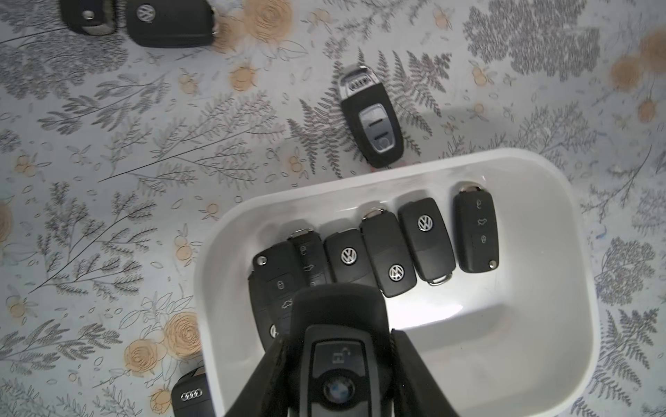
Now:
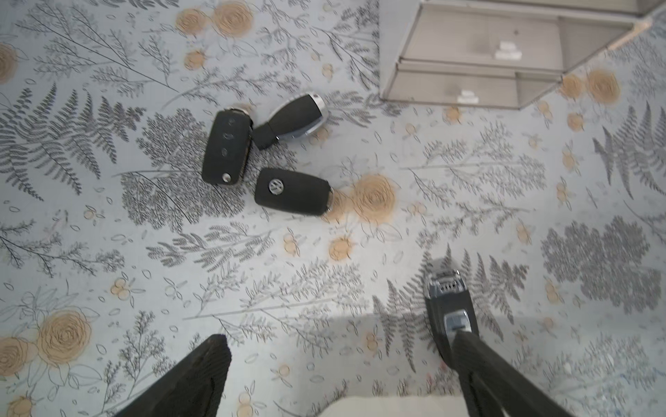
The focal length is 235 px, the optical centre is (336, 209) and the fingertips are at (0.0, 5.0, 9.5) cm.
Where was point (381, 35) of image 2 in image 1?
out of view
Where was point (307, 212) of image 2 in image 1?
[195, 43]
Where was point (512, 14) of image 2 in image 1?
out of view
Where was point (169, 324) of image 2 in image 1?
[86, 189]
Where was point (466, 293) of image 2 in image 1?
[381, 89]
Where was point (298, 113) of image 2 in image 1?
out of view
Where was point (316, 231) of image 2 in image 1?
[213, 65]
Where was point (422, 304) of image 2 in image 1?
[341, 117]
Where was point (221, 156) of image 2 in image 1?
out of view
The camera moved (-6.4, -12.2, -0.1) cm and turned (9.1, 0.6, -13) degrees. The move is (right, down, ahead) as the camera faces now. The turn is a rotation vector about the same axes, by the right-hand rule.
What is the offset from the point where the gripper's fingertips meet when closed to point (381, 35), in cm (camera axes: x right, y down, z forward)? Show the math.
In image 1: out of view, so can't triangulate
Depth ≈ 23.9 cm
Right of the camera ≈ 4.5 cm
Down from the camera ≈ -16.7 cm
Offset = (right, down, depth) - fingertips = (4.5, -16.7, 23.9) - (0.0, 5.0, 9.5) = (4.5, -21.7, 14.4) cm
Between the fingers? no
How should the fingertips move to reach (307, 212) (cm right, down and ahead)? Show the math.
In image 1: (195, 43)
Lens distortion: small
With the camera's turn undone = (195, 43) rotated by (-9.1, -0.6, 13) degrees = (239, 69)
Shift in y = 69 - 212 = -143 px
Pixels from centre = 69 - 209 = -140 px
Depth = (focal length * move down - pixels from centre * move ahead) / shift = (235 * (-12.2) - (-140) * (-0.1)) / (-143) = (-2867 - 14) / (-143) = -2881 / (-143) = 20.1 cm
Right of the camera = (x - centre x) * depth / focal length = (307 - 336) * 20.1 / 235 = -2.5 cm
Down from the camera = (y - centre y) * depth / focal length = (212 - 209) * 20.1 / 235 = 0.3 cm
Offset = (right, down, depth) - fingertips = (-2.5, 0.3, 20.1) - (0.0, 5.0, 9.5) = (-2.5, -4.7, 10.6) cm
Between the fingers? no
